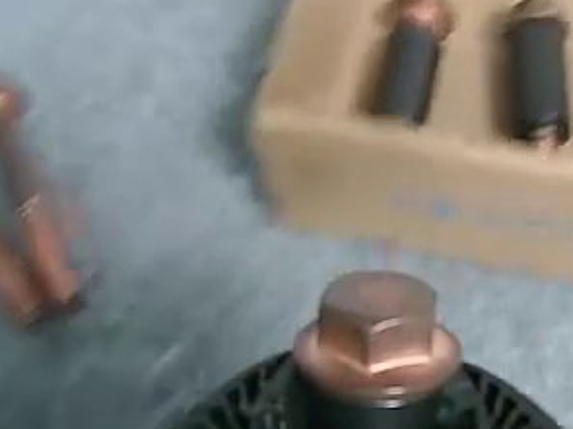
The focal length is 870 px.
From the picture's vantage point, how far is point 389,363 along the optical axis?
10.3 cm

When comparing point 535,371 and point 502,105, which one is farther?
point 502,105

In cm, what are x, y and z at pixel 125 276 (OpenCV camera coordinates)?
(-4.3, 1.7, 24.9)

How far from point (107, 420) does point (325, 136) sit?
0.297ft

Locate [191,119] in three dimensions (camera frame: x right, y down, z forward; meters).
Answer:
(-0.029, -0.029, 0.275)

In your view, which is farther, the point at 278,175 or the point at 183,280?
the point at 183,280

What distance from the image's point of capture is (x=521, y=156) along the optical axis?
0.191 m

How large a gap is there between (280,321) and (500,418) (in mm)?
132

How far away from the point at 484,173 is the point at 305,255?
0.067 metres

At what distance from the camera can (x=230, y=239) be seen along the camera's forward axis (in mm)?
251

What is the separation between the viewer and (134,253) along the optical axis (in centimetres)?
25.2

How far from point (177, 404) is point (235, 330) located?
0.077 ft

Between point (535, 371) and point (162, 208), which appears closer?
point (535, 371)

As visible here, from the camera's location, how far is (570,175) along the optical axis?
0.614 feet

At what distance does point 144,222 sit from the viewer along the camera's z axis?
10.14 inches

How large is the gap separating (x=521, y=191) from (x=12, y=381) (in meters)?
0.137

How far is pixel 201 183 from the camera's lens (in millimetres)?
262

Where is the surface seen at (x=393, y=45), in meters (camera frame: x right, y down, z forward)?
(0.032, -0.051, 0.260)

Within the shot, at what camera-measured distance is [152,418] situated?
0.226 meters

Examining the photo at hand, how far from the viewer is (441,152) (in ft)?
0.637

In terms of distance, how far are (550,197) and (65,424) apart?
132mm
